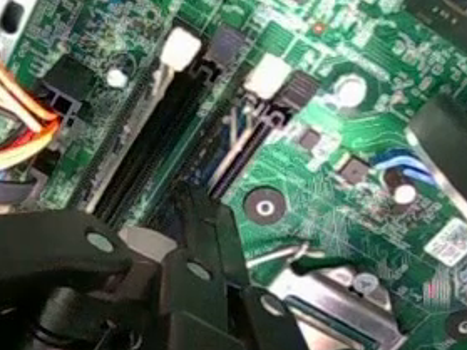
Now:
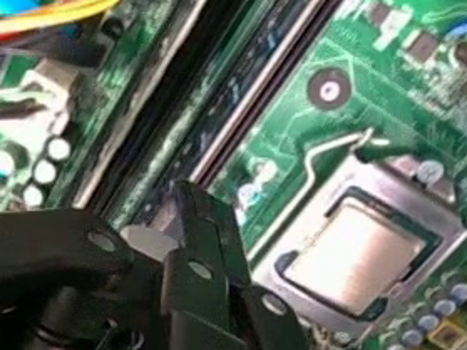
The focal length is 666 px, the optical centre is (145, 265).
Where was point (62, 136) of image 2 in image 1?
hidden
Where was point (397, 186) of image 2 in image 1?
[334, 296]
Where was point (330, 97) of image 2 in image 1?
[266, 213]
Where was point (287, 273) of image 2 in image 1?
out of view
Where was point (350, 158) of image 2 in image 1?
[287, 270]
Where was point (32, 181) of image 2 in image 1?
out of view
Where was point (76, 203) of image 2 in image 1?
hidden
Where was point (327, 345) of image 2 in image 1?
out of view
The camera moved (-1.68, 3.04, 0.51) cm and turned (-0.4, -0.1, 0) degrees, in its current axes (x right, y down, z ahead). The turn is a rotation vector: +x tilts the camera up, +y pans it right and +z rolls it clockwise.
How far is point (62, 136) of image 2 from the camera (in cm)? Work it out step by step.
Match in image 1: hidden, so can't triangulate
Depth by eye ≈ 18.7 cm
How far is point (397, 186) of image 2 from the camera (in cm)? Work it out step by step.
Match in image 1: (334, 296)
Lens distortion: small
With the camera's turn undone = (334, 296) rotated by (0.4, 0.1, 0) degrees = (335, 291)
Disparity in y = 291 - 186 = 105 px
Pixels from centre = 291 - 265 = 26 px
Depth = (focal length * move down - pixels from centre * move ahead) / disparity = (666 * 3.04 - 26 * 0.51) / 105 = (2024.64 - 13.26) / 105 = 2011.38 / 105 = 19.2 cm
